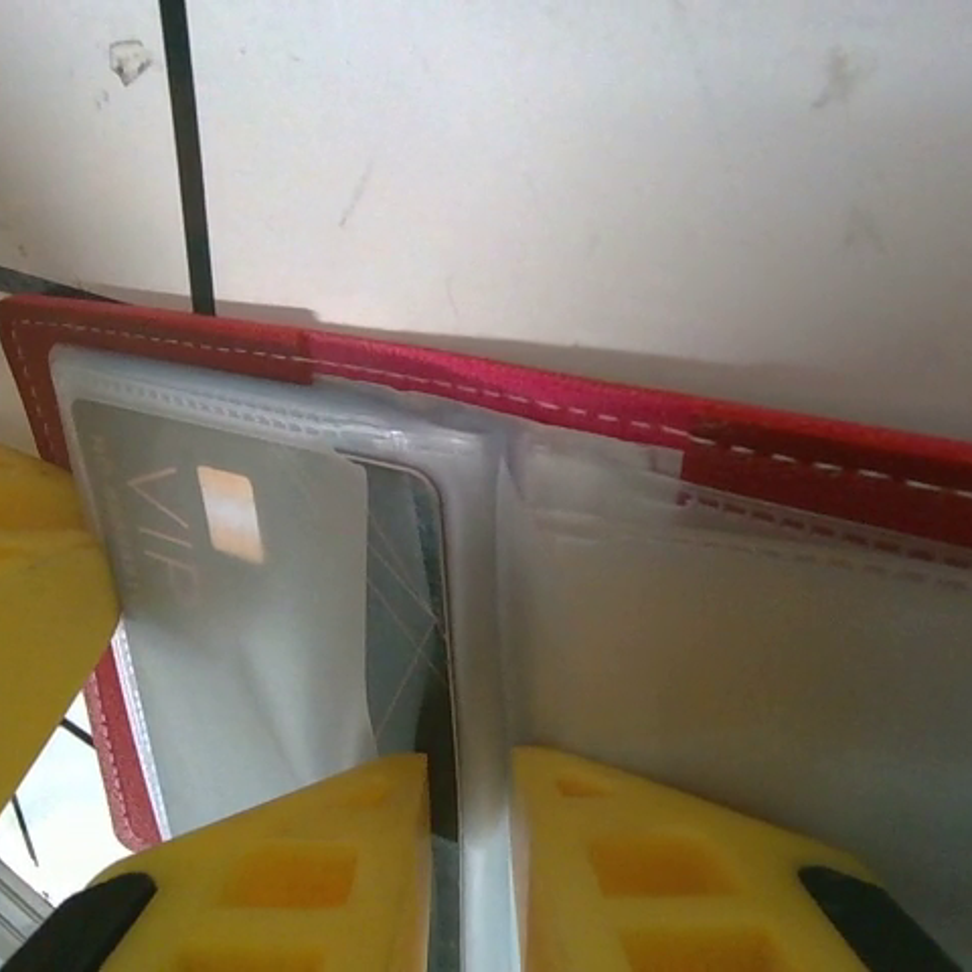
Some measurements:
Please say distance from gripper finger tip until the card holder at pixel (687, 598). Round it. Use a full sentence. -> The gap from the gripper tips to the card holder at pixel (687, 598) is around 4 cm.
